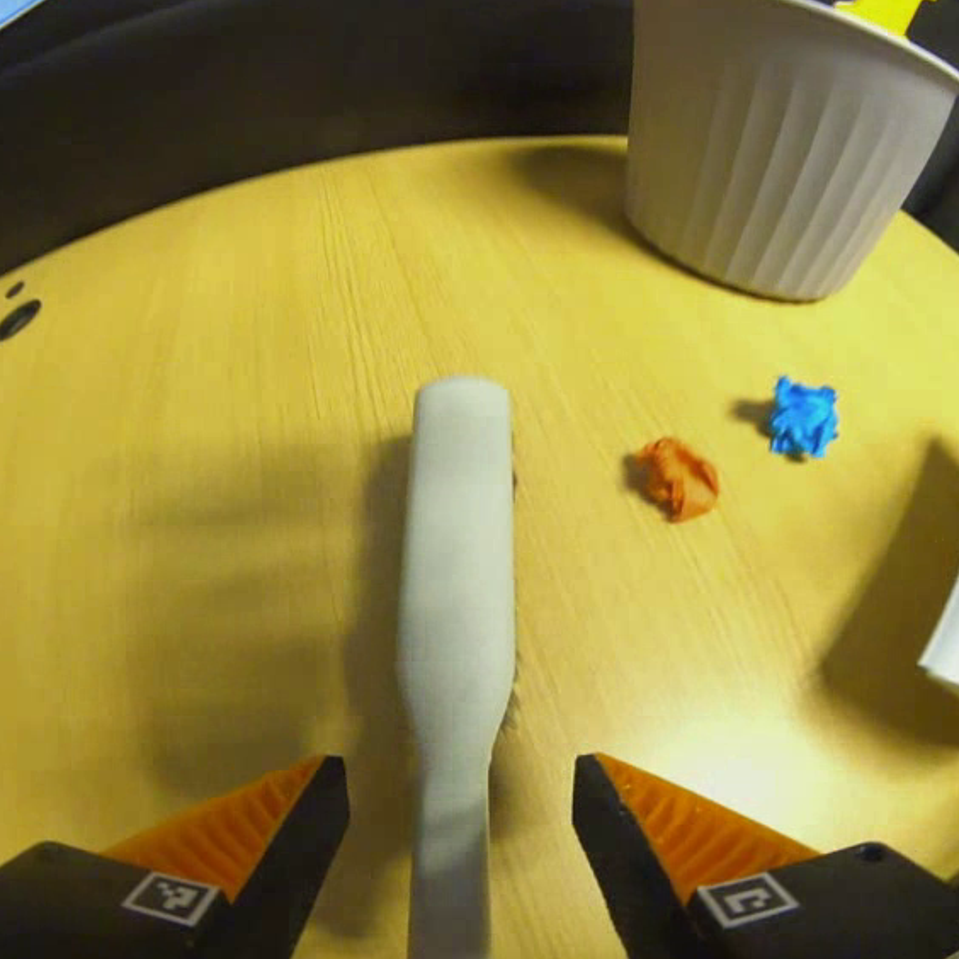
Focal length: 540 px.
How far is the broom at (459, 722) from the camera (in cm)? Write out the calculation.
True size ≈ 2.6 cm
Opposite edges: (408, 722), (504, 722)
Size in the image = 504 - 408 = 96 px
Distance from the camera = focal length × true size / size in the image = 540 × 2.6 / 96 = 14.6 cm
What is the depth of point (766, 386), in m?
0.26
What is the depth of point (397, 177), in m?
0.35
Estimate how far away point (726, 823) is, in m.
0.09
